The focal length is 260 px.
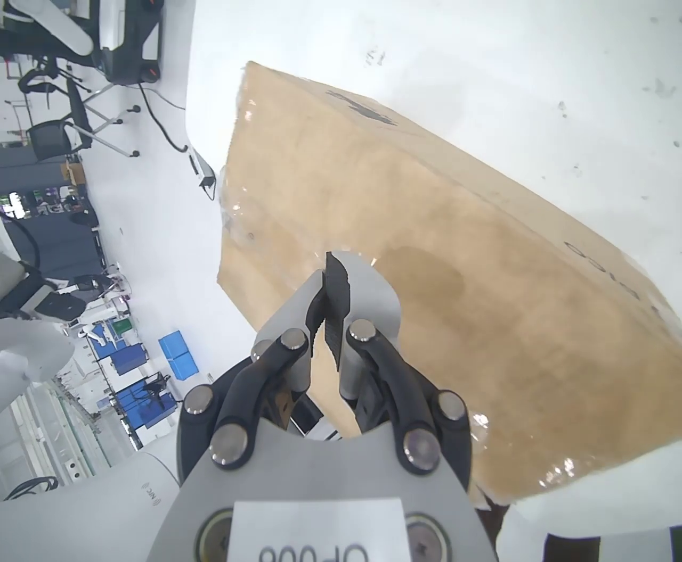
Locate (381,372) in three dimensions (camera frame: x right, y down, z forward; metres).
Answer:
(0.014, 0.028, 0.070)

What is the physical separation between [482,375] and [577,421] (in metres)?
0.044

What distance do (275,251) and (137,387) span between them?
5.447 meters

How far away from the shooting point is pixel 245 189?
216mm

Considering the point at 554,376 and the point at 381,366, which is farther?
the point at 554,376

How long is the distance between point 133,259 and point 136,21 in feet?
9.276

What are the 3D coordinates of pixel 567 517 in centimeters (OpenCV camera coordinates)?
(30.4, 31.5, 27.6)

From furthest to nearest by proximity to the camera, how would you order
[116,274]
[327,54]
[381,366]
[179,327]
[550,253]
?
[116,274] → [179,327] → [327,54] → [550,253] → [381,366]

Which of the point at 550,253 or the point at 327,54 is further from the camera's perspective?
the point at 327,54

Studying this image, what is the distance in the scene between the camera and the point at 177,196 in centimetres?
203.0

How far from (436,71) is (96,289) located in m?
5.294

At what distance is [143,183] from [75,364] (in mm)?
4458

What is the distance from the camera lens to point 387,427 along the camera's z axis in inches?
2.37

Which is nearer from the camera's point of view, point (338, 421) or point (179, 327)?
point (338, 421)

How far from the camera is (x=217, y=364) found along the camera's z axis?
2.686 metres

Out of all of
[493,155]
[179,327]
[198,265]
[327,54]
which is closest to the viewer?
[493,155]

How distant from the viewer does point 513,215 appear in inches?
4.03

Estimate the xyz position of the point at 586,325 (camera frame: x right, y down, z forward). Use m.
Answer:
(0.103, 0.022, 0.094)

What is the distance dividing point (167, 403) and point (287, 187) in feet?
17.688

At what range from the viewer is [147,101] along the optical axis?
1.844m

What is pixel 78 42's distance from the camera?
1.321m

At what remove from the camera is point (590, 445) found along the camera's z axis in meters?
0.103

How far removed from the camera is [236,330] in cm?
215.0
